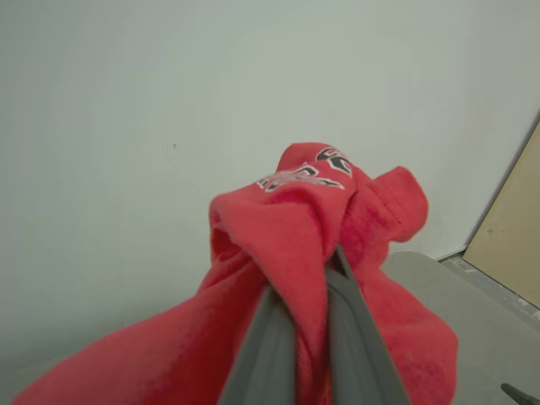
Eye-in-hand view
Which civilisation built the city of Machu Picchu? The Inca
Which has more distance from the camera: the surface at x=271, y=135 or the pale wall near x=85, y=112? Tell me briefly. My answer is the surface at x=271, y=135.
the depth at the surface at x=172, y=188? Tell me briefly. 484 mm from the camera.
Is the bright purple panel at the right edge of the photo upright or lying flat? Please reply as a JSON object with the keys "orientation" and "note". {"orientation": "upright", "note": "The panel at the right edge is tan, not bright purple."}
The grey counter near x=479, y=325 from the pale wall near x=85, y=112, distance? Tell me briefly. The distance is about 813 mm.
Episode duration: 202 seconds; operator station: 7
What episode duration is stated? The stated episode duration is 202 seconds.
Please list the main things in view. Red fabric, gripper jaws, pale wall, grey surface, tan panel
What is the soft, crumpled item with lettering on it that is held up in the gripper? It is a piece of red fabric that appears to be a garment.
